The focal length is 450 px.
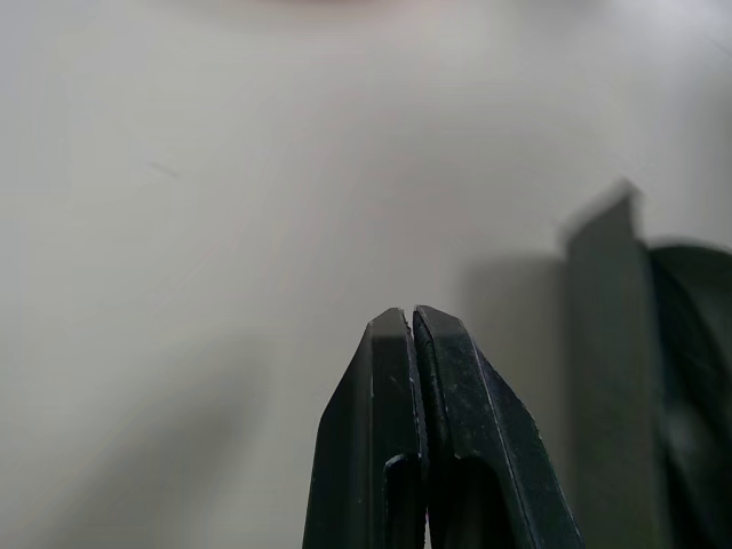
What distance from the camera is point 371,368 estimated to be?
71mm

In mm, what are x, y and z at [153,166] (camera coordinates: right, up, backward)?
(-75, 39, -156)

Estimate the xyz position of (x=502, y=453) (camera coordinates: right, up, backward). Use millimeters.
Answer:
(18, -23, -59)

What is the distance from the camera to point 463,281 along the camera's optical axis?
0.162 meters

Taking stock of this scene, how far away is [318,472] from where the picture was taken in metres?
0.059

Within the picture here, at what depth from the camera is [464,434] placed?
61 millimetres

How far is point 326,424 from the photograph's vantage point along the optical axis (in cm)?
6.5

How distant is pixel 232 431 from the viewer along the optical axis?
0.395ft

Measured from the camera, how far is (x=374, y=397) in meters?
0.066

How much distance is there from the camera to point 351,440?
61 millimetres

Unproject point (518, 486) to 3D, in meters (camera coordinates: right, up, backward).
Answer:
(0.019, -0.026, -0.056)

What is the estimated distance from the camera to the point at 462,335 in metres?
0.077
